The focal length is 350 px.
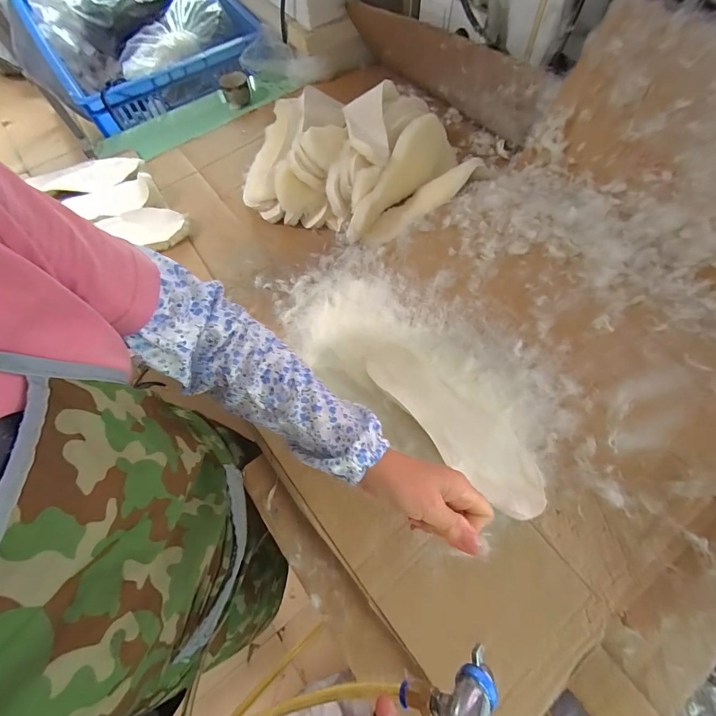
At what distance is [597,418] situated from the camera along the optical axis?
0.45 meters

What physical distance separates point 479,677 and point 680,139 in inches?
26.18

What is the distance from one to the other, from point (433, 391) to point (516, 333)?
14.8 cm

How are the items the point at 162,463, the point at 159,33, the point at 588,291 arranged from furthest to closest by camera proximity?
1. the point at 159,33
2. the point at 588,291
3. the point at 162,463

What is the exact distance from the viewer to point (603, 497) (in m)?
0.41

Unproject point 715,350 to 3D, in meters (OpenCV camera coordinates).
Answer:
(0.484, -0.011, 0.471)

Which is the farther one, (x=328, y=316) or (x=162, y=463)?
(x=328, y=316)

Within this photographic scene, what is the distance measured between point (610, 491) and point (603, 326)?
0.22 m

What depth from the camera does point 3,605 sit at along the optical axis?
0.15 metres

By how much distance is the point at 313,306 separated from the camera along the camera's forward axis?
1.803 ft

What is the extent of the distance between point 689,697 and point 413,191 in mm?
774

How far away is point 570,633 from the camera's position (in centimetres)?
37.4

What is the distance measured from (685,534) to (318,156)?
0.71m

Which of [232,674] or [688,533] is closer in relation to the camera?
[688,533]

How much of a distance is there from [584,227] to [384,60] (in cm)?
67.5

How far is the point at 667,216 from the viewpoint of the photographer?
496mm

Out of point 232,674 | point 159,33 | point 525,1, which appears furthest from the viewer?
point 232,674

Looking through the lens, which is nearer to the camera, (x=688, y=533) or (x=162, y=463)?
(x=162, y=463)

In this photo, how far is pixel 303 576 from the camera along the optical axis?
423 millimetres

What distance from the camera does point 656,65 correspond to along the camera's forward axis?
1.530ft

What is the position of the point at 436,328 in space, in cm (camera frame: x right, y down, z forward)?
(11.6, -4.4, 51.9)

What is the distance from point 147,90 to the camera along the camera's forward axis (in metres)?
0.80

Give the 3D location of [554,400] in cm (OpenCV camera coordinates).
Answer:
(26.0, 5.6, 46.1)
